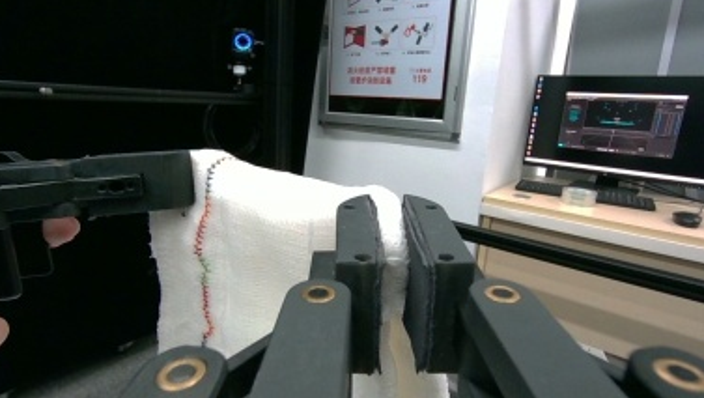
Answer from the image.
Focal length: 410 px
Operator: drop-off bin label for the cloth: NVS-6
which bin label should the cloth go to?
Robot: NVS-6
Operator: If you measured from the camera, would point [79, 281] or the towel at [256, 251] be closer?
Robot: the towel at [256, 251]
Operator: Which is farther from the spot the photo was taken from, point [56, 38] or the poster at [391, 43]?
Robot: the poster at [391, 43]
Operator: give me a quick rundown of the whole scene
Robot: Dark gripper jaws in the foreground hold a white cloth with a line of coloured stitching, and another dark gripper-like tool with a hand near it holds the cloth's other side. Behind is a framed poster on a white wall, with a dark area and a glowing blue ring light to the left. On the right is a desk with a monitor that's on, a keyboard and a mouse.
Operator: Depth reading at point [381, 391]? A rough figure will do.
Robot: 0.1 m
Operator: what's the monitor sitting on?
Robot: The monitor is on the light wood-topped desk at the right.
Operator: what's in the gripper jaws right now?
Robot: The jaws are pinching a piece of white cloth.
